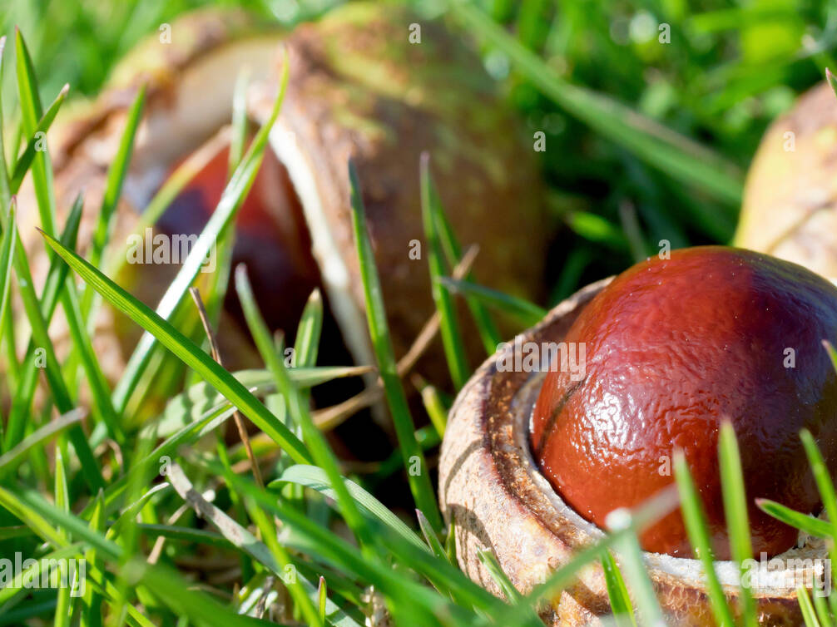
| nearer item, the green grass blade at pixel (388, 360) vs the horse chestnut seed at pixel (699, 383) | the horse chestnut seed |
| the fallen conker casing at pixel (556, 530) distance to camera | 0.13 meters |
